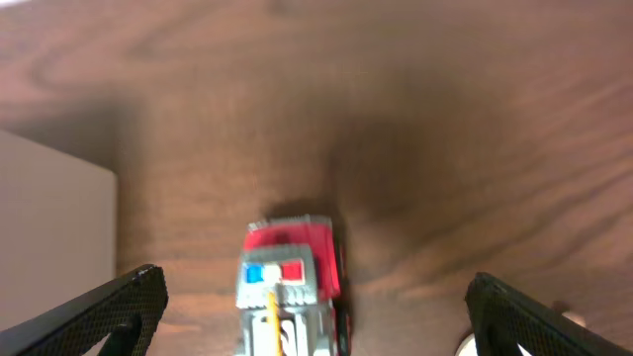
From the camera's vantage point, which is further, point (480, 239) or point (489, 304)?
point (480, 239)

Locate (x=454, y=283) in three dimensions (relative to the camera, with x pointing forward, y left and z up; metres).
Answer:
(0.209, -0.092, -0.070)

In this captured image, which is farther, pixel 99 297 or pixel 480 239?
pixel 480 239

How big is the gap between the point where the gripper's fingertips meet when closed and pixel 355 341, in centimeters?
13.7

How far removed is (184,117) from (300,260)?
18.0 centimetres

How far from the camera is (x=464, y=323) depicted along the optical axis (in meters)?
0.202

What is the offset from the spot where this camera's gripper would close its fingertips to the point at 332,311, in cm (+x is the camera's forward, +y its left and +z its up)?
(8.0, -1.1, -3.9)

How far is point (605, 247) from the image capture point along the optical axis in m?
0.203

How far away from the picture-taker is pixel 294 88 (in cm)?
26.8

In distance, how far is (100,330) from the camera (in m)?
0.068

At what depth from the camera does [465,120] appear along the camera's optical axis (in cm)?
24.0

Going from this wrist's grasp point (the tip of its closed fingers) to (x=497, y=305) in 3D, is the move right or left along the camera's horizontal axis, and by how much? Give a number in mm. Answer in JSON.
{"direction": "right", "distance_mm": 47}

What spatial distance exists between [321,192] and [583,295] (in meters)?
0.178

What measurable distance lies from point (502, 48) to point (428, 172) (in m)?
0.120

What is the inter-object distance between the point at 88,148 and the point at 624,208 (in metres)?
0.410

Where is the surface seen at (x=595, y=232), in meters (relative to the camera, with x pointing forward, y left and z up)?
(0.206, -0.183, -0.036)

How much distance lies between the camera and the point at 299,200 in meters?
0.240

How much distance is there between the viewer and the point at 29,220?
18.7cm

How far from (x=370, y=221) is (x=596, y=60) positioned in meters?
0.209

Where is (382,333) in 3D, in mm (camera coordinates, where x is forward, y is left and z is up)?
(207, -45, -102)

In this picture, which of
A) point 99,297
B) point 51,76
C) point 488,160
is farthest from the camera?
point 51,76

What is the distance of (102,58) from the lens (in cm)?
30.7

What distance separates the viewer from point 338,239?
0.741ft

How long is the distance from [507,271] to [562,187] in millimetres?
70

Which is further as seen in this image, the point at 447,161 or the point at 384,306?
the point at 447,161

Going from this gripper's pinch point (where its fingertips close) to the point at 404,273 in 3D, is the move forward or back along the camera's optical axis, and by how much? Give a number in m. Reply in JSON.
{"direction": "forward", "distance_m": 0.121}

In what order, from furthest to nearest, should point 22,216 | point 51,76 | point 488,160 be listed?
point 51,76
point 488,160
point 22,216
